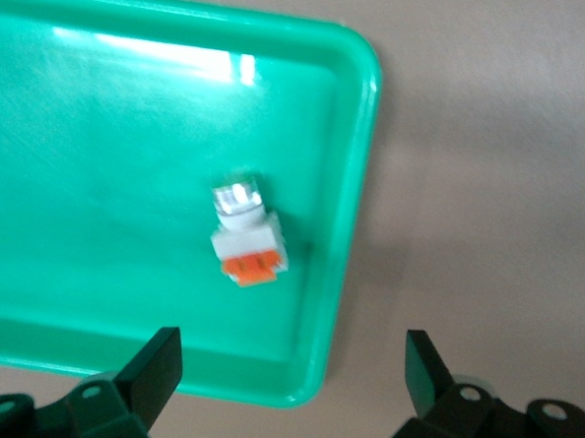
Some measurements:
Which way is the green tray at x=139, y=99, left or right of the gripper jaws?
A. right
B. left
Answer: B
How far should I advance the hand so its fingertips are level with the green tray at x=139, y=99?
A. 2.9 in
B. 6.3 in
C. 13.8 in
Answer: A
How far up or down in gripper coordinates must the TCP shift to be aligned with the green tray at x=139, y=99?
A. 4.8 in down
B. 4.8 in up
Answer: B
